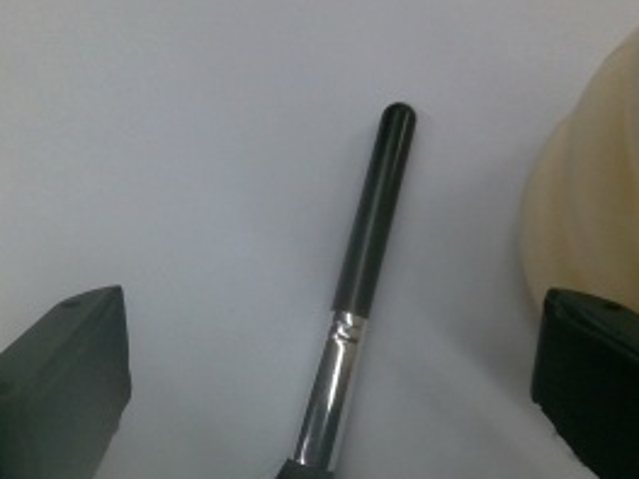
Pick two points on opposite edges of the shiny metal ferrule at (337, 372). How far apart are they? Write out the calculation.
Actual size ≈ 4.5 cm
Endpoints: (312, 464), (354, 314)
Size in pixels = sqrt((354 - 312)^2 + (464 - 314)^2) = 156 px
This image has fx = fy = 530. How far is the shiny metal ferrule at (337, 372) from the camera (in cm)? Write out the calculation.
Depth = focal length * actual size / size in pixels = 530 * 4.5 / 156 = 15.3 cm
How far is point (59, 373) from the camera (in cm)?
7.3
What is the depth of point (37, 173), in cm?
19.6
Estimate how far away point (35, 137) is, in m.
0.20
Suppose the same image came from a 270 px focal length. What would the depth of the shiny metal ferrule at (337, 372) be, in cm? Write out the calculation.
Depth = focal length * actual size / size in pixels = 270 * 4.5 / 156 = 7.8 cm
